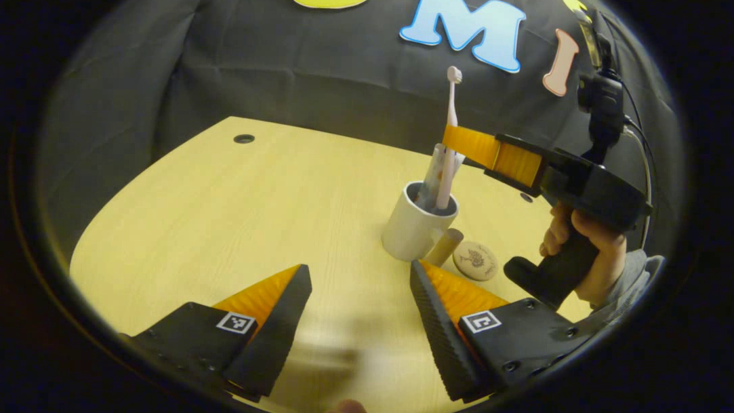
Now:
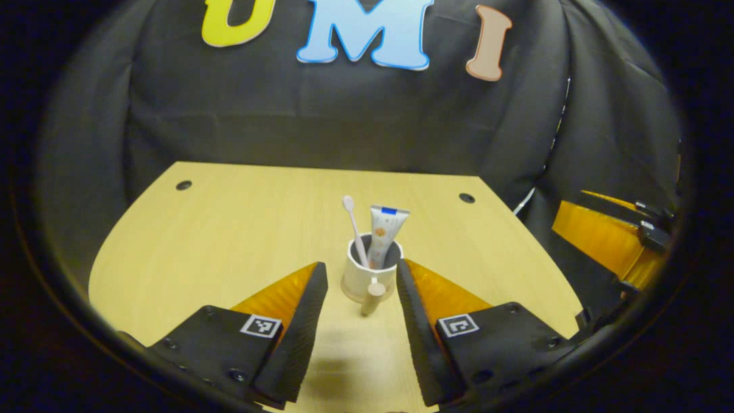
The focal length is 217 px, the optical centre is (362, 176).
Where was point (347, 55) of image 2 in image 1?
[450, 43]
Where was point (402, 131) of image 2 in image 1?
[482, 125]
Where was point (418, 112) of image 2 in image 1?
[498, 111]
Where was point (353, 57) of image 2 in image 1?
[456, 47]
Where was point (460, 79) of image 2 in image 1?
[537, 89]
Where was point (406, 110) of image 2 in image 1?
[489, 106]
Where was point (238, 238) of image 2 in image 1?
[329, 207]
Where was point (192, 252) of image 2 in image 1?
[262, 220]
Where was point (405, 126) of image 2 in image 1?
[485, 121]
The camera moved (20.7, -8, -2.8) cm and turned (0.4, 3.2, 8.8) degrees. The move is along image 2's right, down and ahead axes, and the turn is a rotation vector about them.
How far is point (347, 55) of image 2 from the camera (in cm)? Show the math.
Match in image 1: (450, 43)
Lens distortion: too large to triangulate
Depth by eye ≈ 53.0 cm
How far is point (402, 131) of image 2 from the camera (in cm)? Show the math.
Match in image 1: (482, 125)
Lens distortion: too large to triangulate
Depth by eye ≈ 70.1 cm
